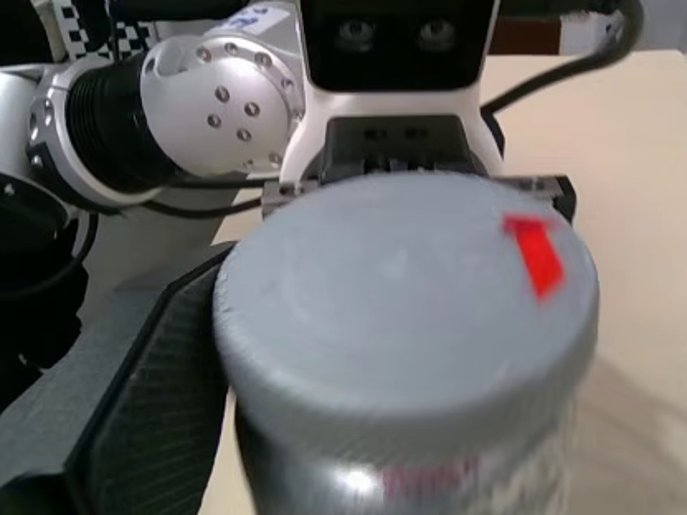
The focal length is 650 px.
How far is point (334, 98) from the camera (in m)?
0.167
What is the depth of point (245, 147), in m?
0.259
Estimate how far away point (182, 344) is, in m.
0.071
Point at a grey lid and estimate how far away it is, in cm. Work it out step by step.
Location: (385, 334)
Endpoints: (215, 326), (596, 311)
Size in pixels = √((596 - 215)² + (326 - 311)²) = 381 px
Physical size ≈ 4.7 cm
Distance from the camera = focal length · physical size / size in pixels = 650 · 4.7 / 381 = 8.0 cm
